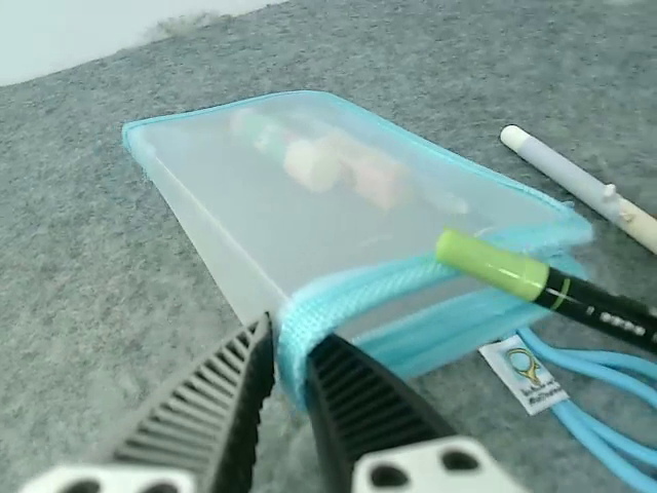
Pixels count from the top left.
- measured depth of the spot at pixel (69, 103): 348 millimetres
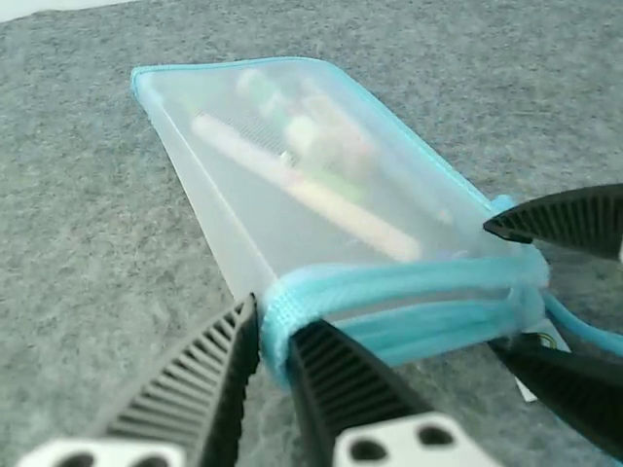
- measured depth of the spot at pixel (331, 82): 284 millimetres
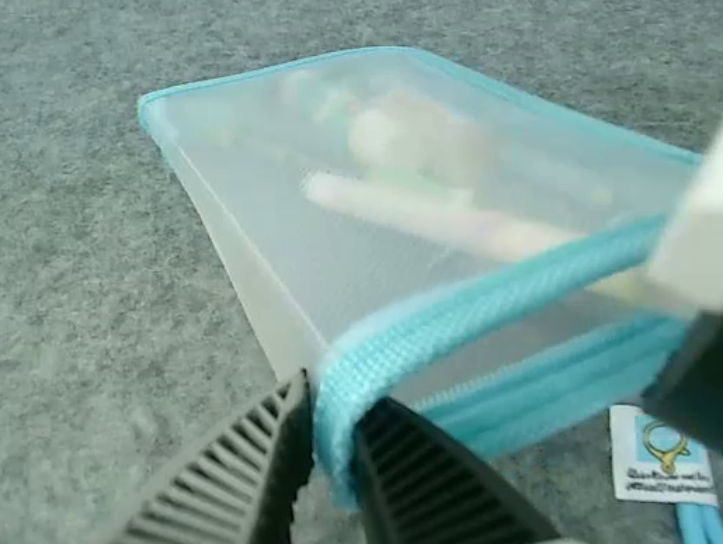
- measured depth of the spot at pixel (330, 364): 114 millimetres
